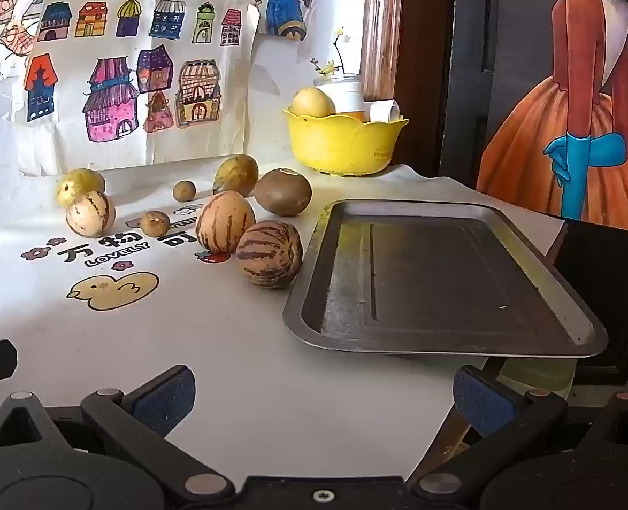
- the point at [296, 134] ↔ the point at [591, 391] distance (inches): 47.0
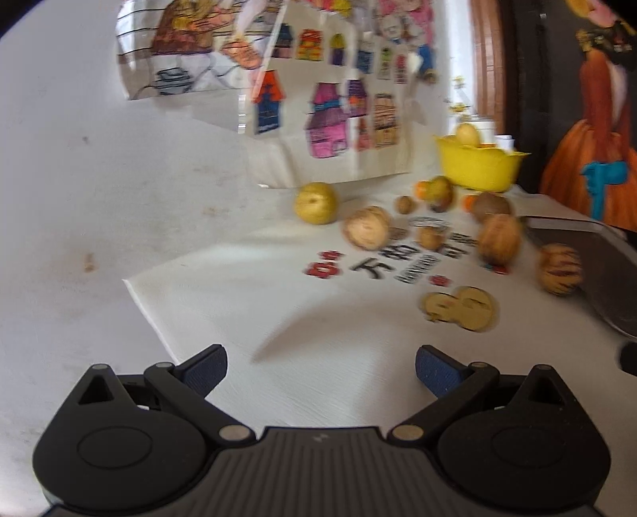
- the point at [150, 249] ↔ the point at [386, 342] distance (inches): 9.9
